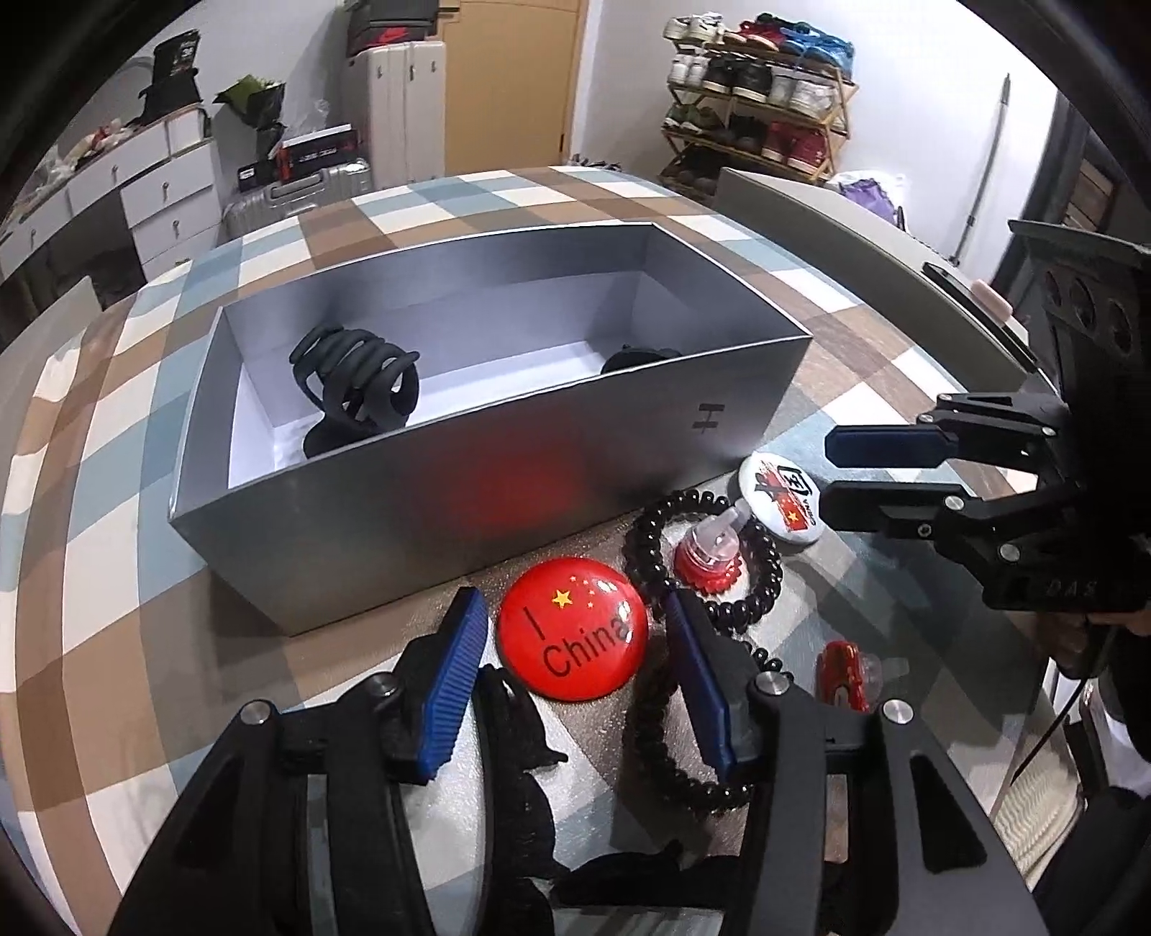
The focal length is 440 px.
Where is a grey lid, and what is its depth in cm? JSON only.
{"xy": [827, 216], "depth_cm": 35.1}
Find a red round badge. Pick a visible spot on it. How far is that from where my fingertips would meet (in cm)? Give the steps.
Where the fingertips would meet: pixel (575, 607), depth ≈ 13.1 cm
Red round badge: pixel (572, 637), depth ≈ 11.8 cm
Forward = object depth − fingertip depth = 11.8 − 13.1 = -1.3 cm
Right of the fingertips ≈ -0.1 cm
Down from the fingertips ≈ 0.5 cm
Distance = √(forward² + right² + down²) = √((-1.3)² + (-0.1)² + 0.5²) = 1.4 cm
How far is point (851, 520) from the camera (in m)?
0.131
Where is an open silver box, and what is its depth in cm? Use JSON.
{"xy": [431, 496], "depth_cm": 9.7}
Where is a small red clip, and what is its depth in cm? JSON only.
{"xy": [844, 674], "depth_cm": 10.9}
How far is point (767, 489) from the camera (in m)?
0.158
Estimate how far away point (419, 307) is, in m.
0.153
